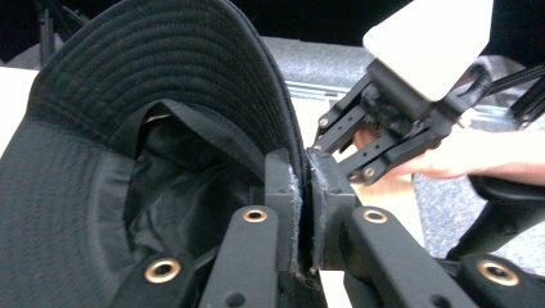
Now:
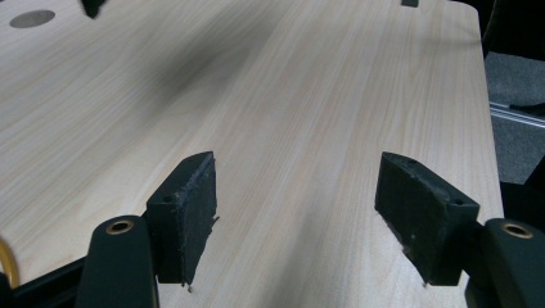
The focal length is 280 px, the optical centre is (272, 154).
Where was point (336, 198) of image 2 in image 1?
out of view
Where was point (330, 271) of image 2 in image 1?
out of view
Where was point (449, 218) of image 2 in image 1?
on the gripper
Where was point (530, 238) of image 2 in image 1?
on the gripper
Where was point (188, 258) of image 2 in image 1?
on the gripper
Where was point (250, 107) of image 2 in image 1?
out of view
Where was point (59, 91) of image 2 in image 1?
out of view
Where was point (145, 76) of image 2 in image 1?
out of view
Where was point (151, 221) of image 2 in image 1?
on the gripper
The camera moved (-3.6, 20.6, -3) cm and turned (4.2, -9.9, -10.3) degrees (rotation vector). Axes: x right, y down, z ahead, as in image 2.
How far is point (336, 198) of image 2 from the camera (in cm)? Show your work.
In image 1: out of view, so can't triangulate
Depth ≈ 18.6 cm
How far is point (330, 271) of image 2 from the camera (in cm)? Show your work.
In image 1: out of view, so can't triangulate
Depth ≈ 15.7 cm
